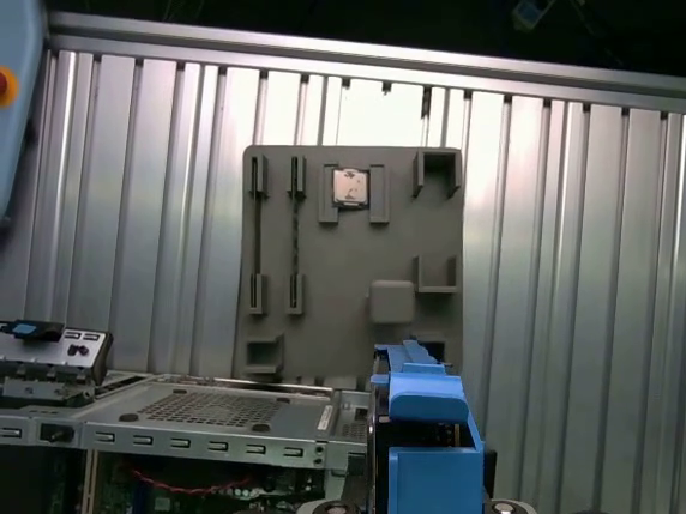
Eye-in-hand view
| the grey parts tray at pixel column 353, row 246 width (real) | 20.1 cm |
